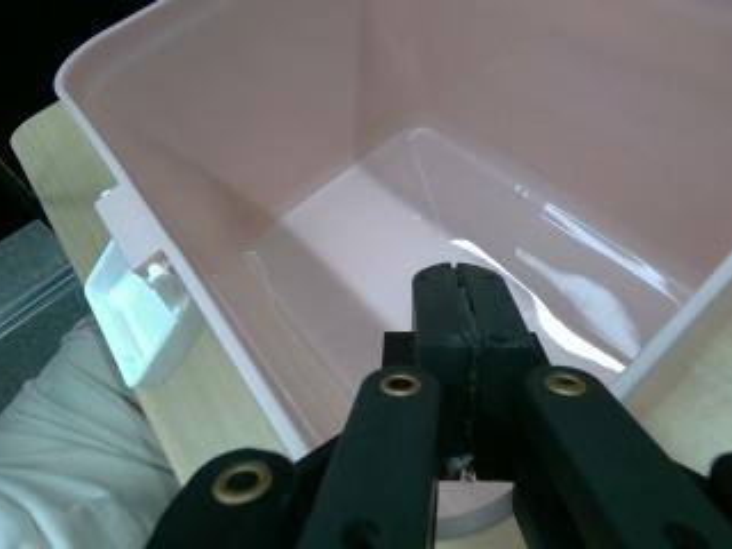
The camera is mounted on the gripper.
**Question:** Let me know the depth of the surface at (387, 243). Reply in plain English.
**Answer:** It's roughly 10.4 inches from the lens.

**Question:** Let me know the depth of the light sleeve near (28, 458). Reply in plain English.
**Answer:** It's roughly 13.5 inches from the lens.

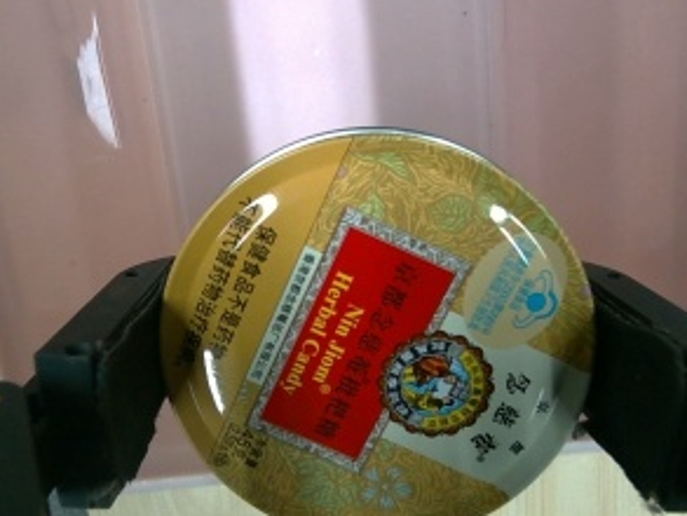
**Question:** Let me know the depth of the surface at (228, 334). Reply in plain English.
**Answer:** It's roughly 2.9 inches from the lens.

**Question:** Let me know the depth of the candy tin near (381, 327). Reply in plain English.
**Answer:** It's roughly 2.9 inches from the lens.

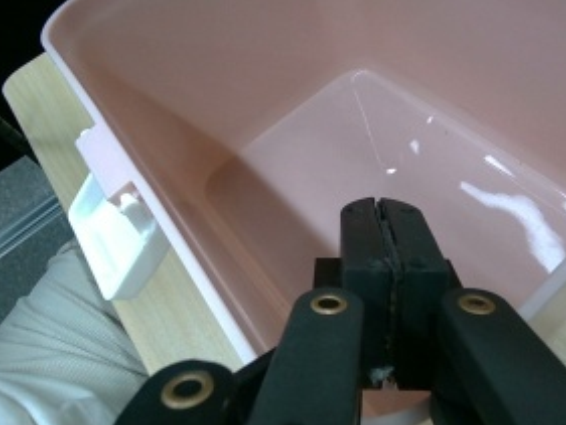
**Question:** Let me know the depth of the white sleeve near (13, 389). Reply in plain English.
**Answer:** It's roughly 12.9 inches from the lens.

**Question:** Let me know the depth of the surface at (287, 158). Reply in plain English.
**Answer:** It's roughly 11.0 inches from the lens.

